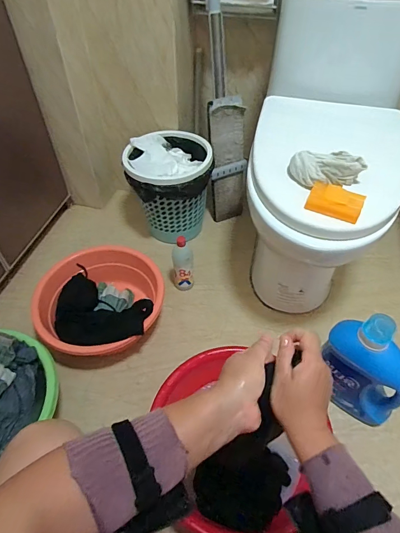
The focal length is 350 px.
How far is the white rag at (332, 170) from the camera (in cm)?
73.2
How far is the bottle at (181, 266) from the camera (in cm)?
104.7
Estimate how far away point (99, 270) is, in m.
0.947
